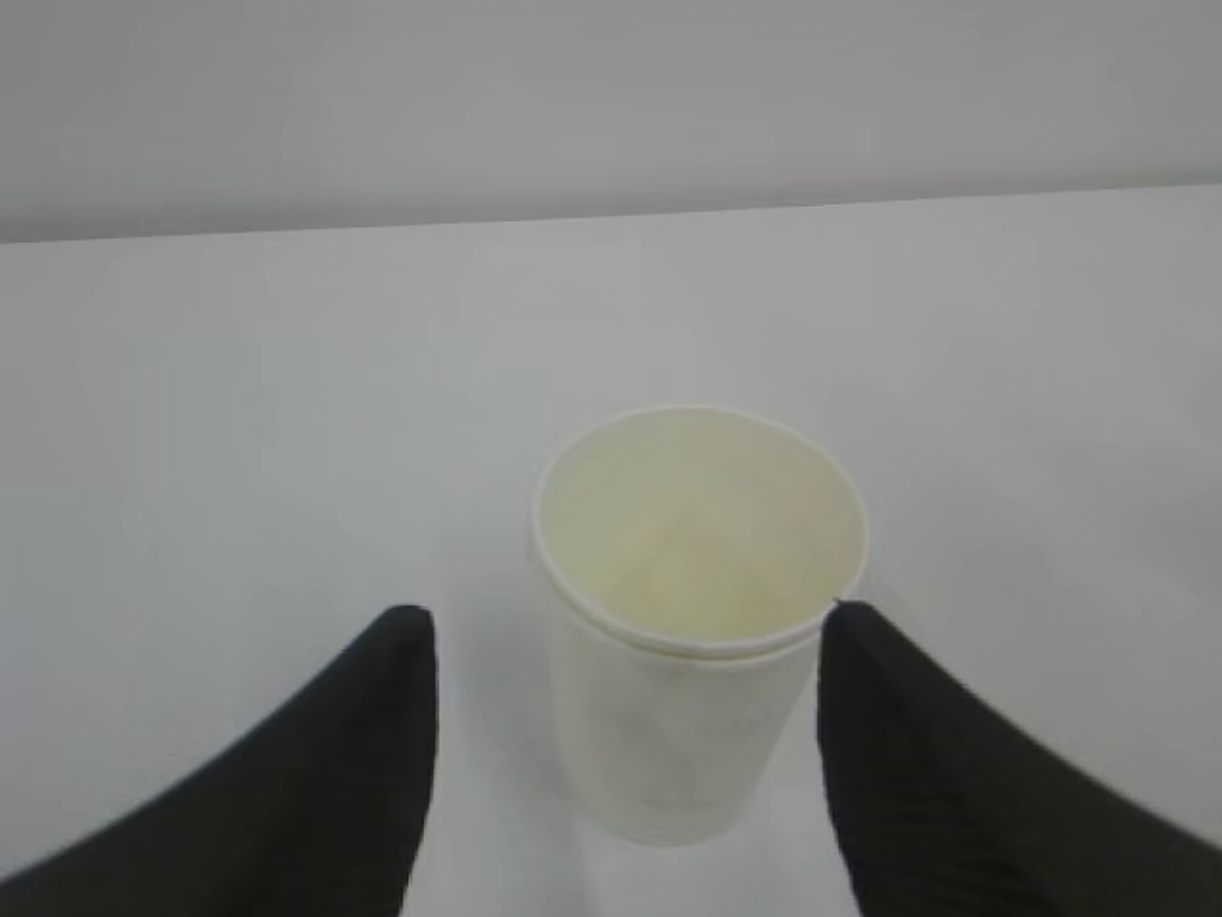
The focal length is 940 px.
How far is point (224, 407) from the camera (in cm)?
33.5
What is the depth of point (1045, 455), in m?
0.345
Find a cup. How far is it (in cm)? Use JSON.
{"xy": [697, 533], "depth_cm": 23.0}
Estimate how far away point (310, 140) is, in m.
0.441
